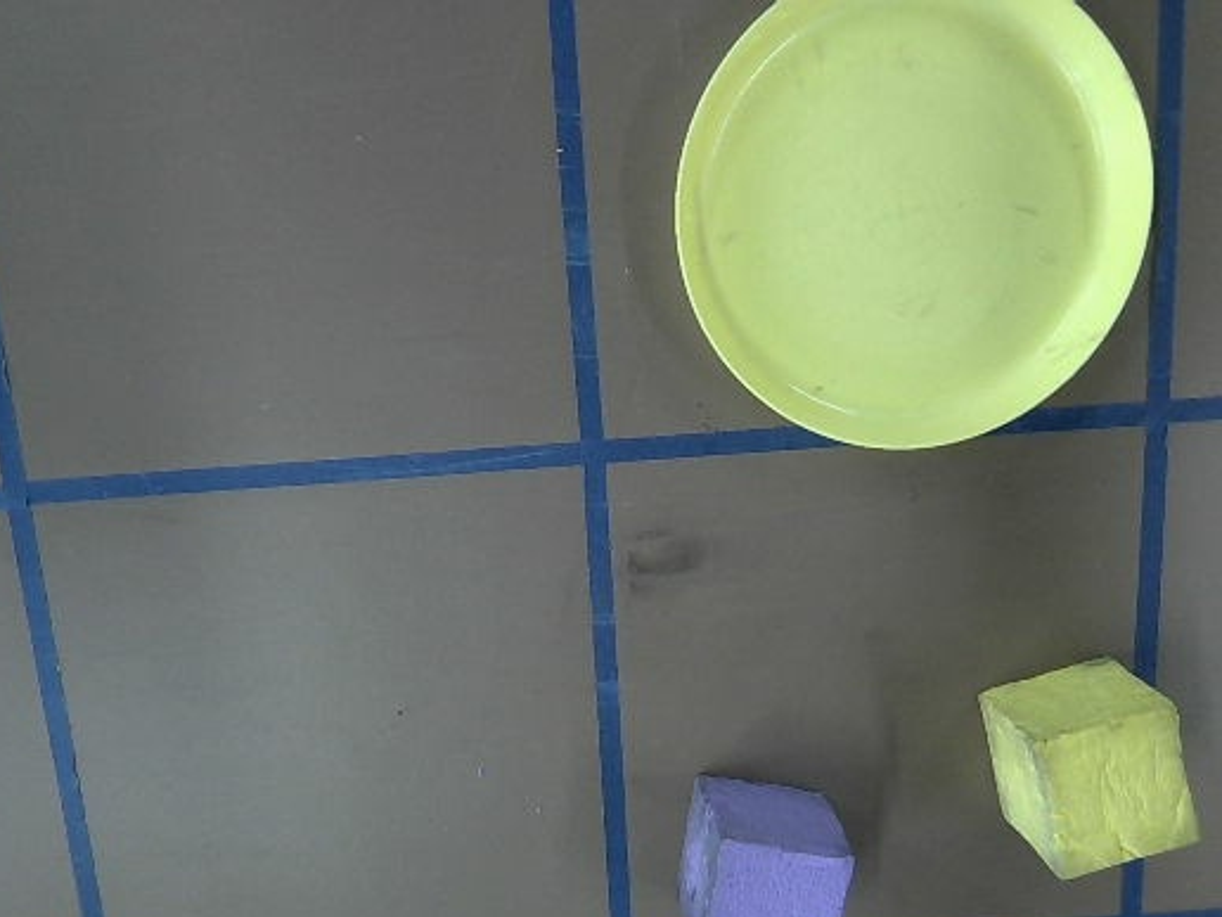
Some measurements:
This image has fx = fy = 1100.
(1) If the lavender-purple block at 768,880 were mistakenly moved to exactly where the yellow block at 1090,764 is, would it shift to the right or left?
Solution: Right
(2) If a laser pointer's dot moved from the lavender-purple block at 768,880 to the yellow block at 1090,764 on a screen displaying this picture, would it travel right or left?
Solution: Right
